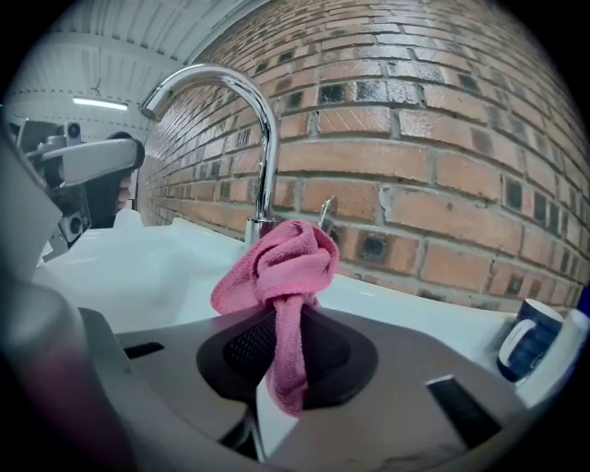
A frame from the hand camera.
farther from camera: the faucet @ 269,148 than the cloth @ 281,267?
yes

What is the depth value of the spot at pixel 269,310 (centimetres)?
roughly 8.9 cm

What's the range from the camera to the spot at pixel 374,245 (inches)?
roughly 6.7 in

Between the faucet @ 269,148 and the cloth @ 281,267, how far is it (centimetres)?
roughly 13.4 cm

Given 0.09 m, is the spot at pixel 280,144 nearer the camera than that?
no

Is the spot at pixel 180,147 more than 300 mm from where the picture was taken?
yes

